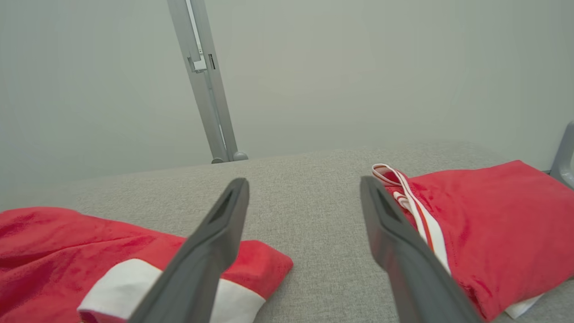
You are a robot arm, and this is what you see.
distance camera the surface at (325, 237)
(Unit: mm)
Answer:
Relative to the camera, the surface at (325, 237) sits at a depth of 275 mm.
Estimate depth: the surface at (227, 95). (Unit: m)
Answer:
From the viewpoint of this photo, the surface at (227, 95) is 0.714 m away.
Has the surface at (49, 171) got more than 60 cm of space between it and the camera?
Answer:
yes
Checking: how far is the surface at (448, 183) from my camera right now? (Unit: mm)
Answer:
Looking through the camera, the surface at (448, 183) is about 287 mm away.
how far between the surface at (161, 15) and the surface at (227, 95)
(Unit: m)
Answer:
Measured point to point, the surface at (161, 15) and the surface at (227, 95) are 0.222 m apart.
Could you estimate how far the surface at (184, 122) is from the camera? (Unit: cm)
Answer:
The camera is separated from the surface at (184, 122) by 73.2 cm.
